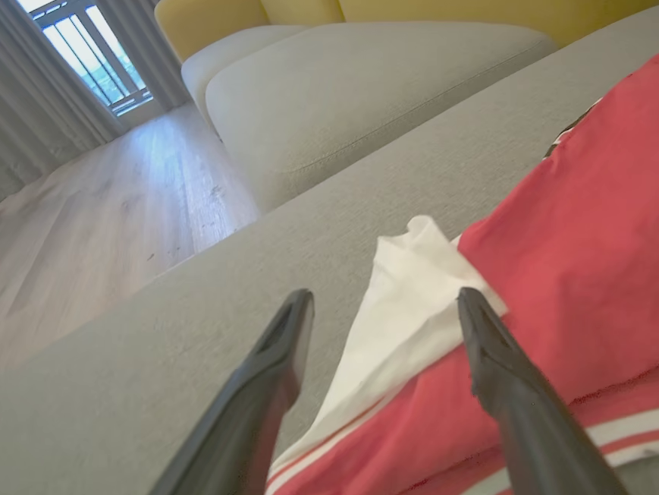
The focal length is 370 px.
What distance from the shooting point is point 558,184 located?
0.190m

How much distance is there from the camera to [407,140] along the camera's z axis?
37.0 cm

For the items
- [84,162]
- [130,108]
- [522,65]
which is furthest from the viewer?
[130,108]

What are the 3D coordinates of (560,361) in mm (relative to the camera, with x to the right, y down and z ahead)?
(85, 42, 123)

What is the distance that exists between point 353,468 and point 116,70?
12.592ft

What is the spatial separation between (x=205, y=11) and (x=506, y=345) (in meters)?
2.800

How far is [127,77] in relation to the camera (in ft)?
10.757

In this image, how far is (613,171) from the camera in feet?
0.575

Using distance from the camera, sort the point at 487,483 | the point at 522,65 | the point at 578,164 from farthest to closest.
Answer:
the point at 522,65 → the point at 578,164 → the point at 487,483

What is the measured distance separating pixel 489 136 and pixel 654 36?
0.243 meters

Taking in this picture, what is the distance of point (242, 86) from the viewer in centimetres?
98.6

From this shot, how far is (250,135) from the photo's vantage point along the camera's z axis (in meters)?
0.698

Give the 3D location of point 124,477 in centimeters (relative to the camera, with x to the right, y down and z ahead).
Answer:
(-10.5, 11.8, 19.5)

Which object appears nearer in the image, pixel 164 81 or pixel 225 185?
pixel 225 185

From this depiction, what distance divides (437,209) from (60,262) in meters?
1.790

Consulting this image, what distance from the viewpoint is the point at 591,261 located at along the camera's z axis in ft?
0.461

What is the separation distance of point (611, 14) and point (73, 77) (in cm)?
356.1

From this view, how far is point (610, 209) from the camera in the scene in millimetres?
157

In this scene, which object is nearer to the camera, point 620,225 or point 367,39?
point 620,225

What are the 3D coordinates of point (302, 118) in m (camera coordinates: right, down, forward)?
(-0.040, -0.206, 0.615)

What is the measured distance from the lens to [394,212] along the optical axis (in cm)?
26.9

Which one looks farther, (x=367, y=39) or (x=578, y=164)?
(x=367, y=39)

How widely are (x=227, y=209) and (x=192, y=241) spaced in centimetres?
17.8
